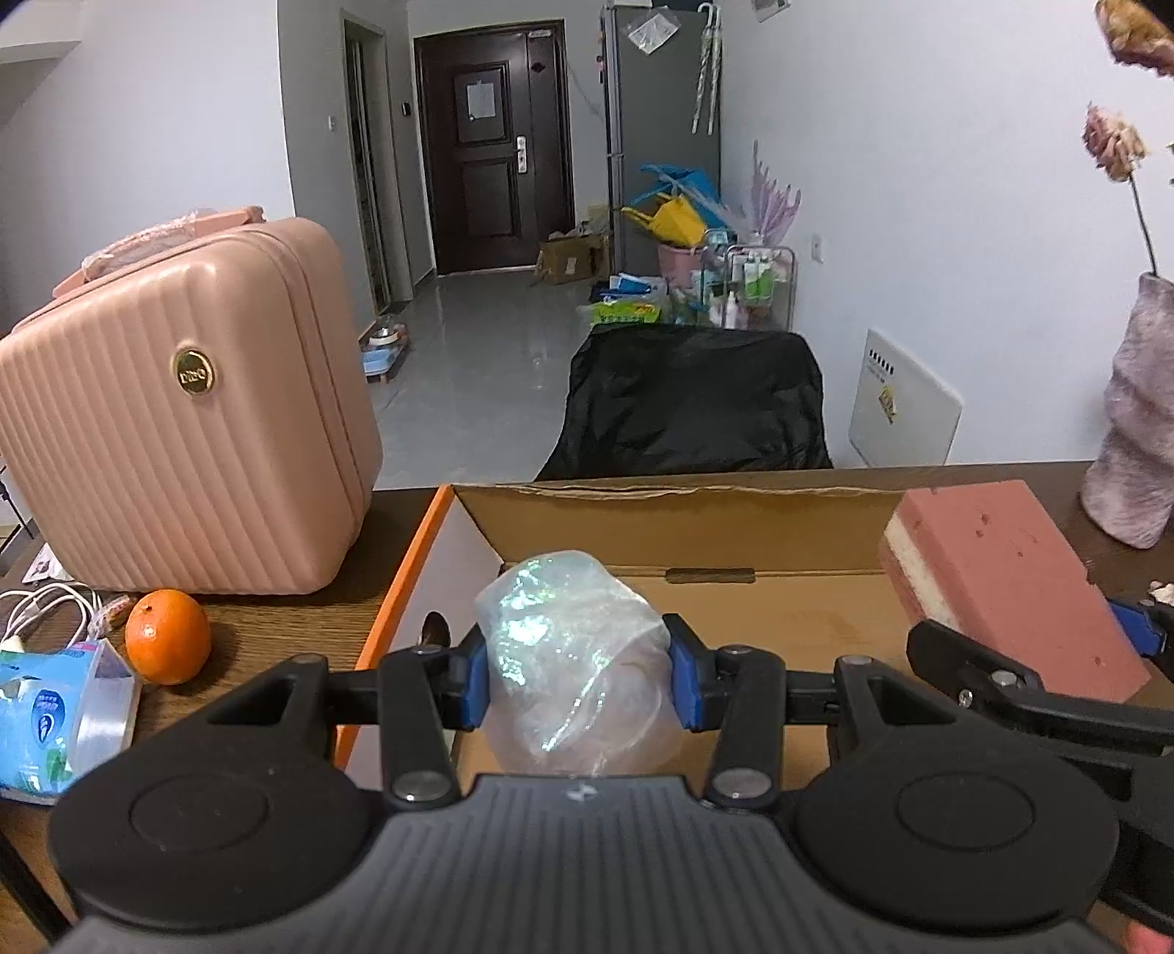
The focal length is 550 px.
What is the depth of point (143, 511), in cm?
27.4
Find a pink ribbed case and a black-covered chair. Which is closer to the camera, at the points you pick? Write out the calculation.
Pink ribbed case: at (184, 424), depth ≈ 24.3 cm
Black-covered chair: at (693, 405), depth ≈ 105.6 cm
Comparison: 24.3 < 105.6
Closer: pink ribbed case
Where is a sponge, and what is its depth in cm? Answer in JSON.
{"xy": [1012, 587], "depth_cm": 12.8}
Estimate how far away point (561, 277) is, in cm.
375.6
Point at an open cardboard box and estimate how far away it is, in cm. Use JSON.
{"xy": [734, 508], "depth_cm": 31.4}
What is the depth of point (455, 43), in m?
3.104
